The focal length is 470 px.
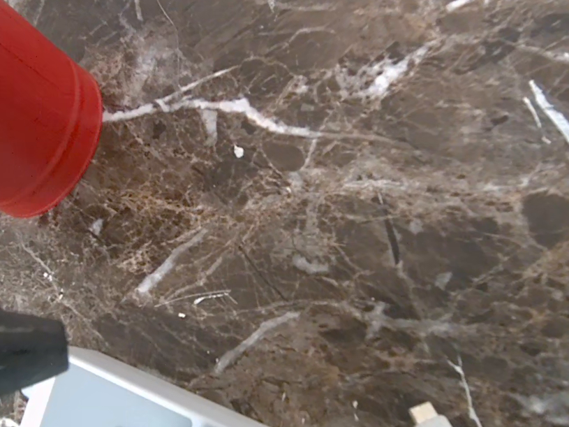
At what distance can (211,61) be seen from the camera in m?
0.24

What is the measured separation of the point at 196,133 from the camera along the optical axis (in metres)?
0.23

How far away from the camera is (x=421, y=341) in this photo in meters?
0.16

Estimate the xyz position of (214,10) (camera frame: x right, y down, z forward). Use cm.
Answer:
(-3.7, -9.7, 24.7)

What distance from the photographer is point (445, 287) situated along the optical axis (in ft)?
0.55

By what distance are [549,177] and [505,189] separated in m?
0.01

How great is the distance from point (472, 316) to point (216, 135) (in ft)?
0.43

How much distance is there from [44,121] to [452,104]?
0.18m

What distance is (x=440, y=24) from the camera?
199mm

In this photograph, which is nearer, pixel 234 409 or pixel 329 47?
pixel 234 409

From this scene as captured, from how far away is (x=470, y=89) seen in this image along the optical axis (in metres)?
0.19

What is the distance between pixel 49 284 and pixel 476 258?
198mm

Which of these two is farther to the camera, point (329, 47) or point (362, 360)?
point (329, 47)

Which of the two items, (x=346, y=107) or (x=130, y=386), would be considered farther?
(x=346, y=107)

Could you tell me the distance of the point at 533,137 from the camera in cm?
17.3

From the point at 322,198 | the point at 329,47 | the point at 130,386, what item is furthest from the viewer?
the point at 329,47

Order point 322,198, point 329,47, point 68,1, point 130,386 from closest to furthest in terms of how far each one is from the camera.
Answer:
point 130,386 < point 322,198 < point 329,47 < point 68,1

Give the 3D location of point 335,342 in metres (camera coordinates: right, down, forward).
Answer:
(0.018, 0.044, 0.173)

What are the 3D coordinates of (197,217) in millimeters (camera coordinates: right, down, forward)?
(-41, 2, 212)

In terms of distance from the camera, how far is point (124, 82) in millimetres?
255

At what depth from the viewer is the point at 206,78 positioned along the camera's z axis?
0.23 meters

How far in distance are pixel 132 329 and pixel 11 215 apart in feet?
0.35

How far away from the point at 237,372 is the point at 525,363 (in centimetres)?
9.9
